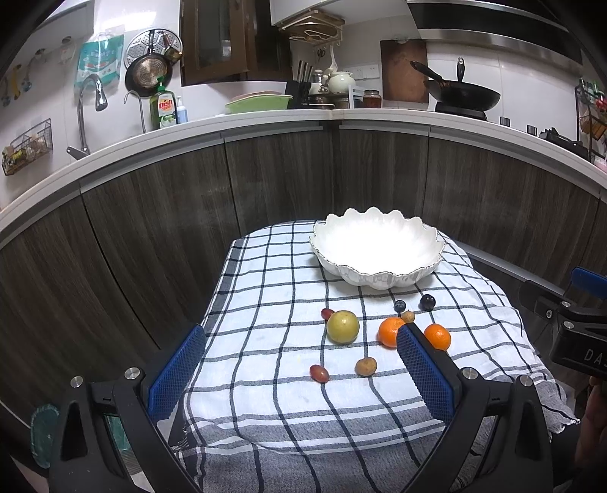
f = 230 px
Input: distance from the yellow-green apple near x=343, y=327 to the kitchen counter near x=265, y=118?
Output: Approx. 0.588 metres
Input: Can I get the width of the yellow-green apple?
Output: Approx. 0.047 metres
Input: quick check: the white scalloped bowl or the yellow-green apple closer to cam?
Output: The yellow-green apple
